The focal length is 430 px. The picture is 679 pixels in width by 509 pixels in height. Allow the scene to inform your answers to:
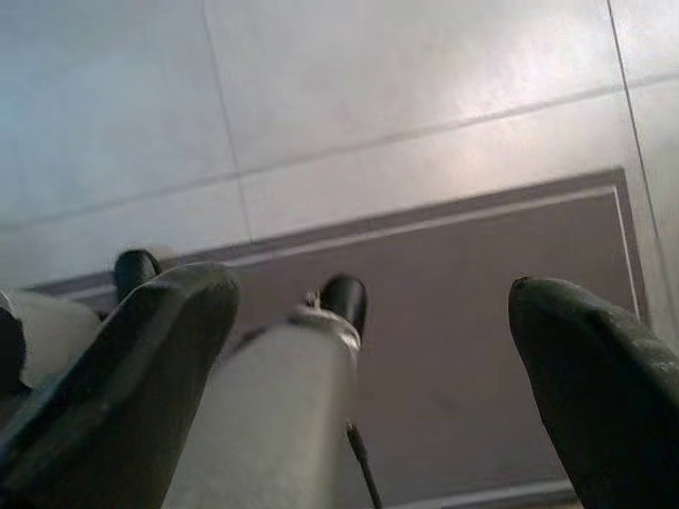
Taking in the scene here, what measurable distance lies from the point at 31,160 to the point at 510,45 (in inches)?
28.73

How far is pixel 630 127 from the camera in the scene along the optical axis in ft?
1.984

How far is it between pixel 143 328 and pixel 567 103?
0.682 metres

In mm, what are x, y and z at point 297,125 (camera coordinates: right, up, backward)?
(-62, 182, -630)

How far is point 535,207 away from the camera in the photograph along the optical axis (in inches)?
24.80

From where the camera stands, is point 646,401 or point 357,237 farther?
point 357,237

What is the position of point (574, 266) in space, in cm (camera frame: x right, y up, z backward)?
(34.7, -2.5, -63.4)

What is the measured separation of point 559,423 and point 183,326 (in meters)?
0.073

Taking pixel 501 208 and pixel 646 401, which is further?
pixel 501 208

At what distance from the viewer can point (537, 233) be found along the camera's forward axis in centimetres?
63.0

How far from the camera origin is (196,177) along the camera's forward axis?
64.4 cm

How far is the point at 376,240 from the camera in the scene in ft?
2.109

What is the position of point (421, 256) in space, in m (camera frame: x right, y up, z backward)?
(0.121, -0.010, -0.639)

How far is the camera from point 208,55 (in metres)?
0.623

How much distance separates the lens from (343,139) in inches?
24.65

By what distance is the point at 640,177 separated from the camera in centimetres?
61.7

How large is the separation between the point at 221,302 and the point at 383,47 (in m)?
0.610

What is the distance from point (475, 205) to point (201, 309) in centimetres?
60.1

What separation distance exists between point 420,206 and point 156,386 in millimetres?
598

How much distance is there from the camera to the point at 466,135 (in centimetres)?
62.1

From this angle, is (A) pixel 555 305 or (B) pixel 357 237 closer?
(A) pixel 555 305
